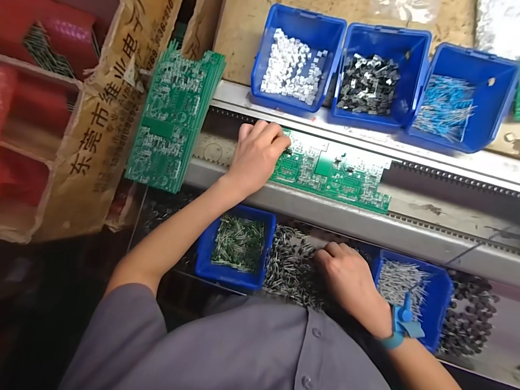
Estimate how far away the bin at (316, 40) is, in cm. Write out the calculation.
Edge pixels: (313, 12), (284, 112)
True span: about 16.9 cm
Apparent span = sqrt((313 - 284)^2 + (112 - 12)^2) = 104 px
Focal length: about 240 px
Depth = focal length * true span / apparent span = 240 * 16.9 / 104 = 39.0 cm
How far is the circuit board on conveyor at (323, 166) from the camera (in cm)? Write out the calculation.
Edge pixels: (276, 162), (390, 196)
True span: about 20.4 cm
Apparent span = sqrt((390 - 276)^2 + (196 - 162)^2) = 119 px
Depth = focal length * true span / apparent span = 240 * 20.4 / 119 = 41.1 cm
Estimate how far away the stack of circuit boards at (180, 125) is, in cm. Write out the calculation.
Edge pixels: (207, 51), (161, 189)
True span: about 25.0 cm
Apparent span = sqrt((207 - 161)^2 + (189 - 51)^2) = 145 px
Depth = focal length * true span / apparent span = 240 * 25.0 / 145 = 41.4 cm
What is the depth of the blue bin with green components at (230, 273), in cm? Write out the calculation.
Edge pixels: (243, 205), (226, 283)
True span: about 14.7 cm
Apparent span = sqrt((243 - 226)^2 + (283 - 205)^2) = 80 px
Depth = focal length * true span / apparent span = 240 * 14.7 / 80 = 44.1 cm
